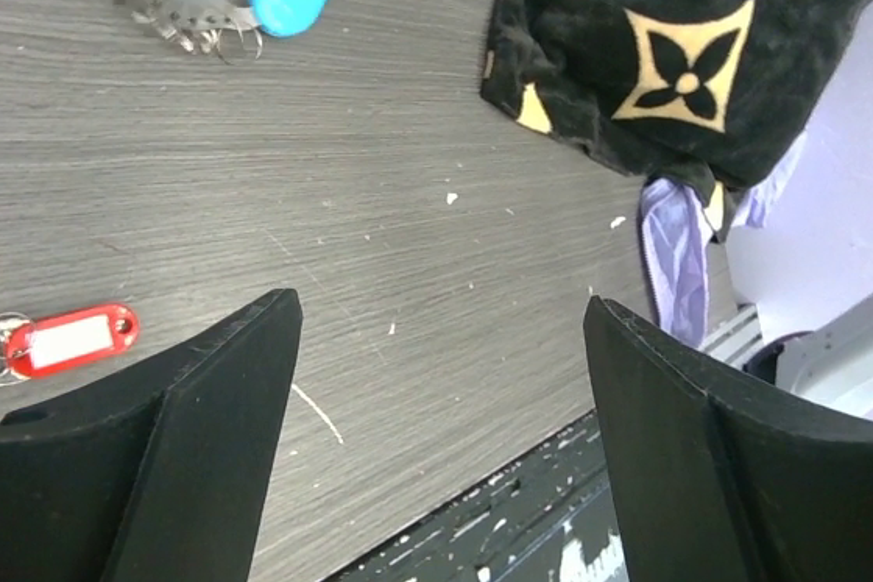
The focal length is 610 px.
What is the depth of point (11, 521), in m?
0.056
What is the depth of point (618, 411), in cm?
12.0
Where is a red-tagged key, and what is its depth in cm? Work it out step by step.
Position in the image: (45, 347)
Edge pixels: (64, 315), (80, 366)
Size in pixels = √((80 − 64)² + (366 − 315)²) = 53 px
Real size ≈ 2.2 cm
Depth = focal length × real size ÷ size in pixels = 610 × 2.2 ÷ 53 = 25.3 cm
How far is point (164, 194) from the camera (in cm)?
28.6
